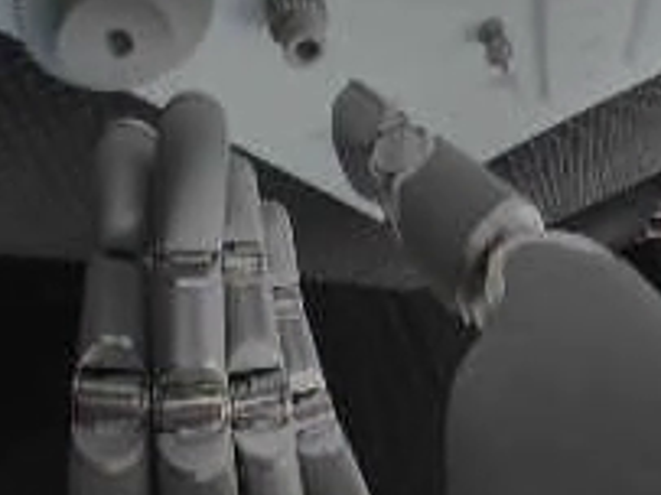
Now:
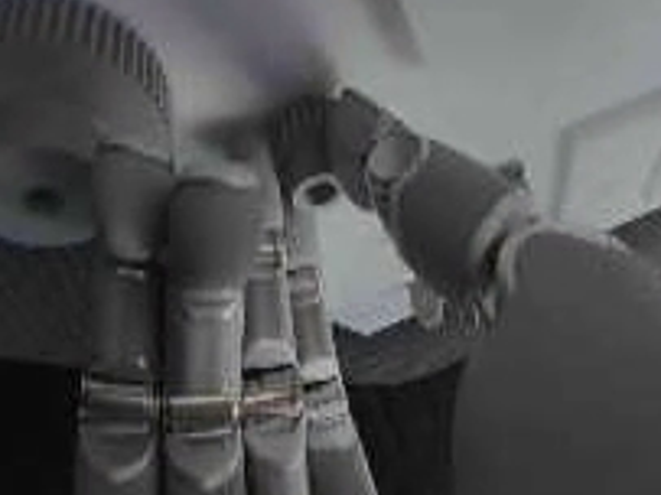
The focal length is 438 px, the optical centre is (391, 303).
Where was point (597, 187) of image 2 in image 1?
[577, 48]
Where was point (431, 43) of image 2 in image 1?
out of view
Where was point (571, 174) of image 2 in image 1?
[548, 30]
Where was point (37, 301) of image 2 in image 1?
[84, 194]
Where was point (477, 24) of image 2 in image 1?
out of view
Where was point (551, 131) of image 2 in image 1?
out of view
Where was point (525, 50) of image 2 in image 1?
out of view
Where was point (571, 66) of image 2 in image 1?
out of view
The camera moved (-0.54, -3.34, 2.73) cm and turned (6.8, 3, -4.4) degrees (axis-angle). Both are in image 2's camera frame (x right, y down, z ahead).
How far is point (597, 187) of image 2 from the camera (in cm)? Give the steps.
Match in image 1: (577, 48)
Lens distortion: too large to triangulate
Depth by eye: about 21.3 cm
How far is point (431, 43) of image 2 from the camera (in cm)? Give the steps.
Match in image 1: out of view, so can't triangulate
Depth by eye: about 9.2 cm
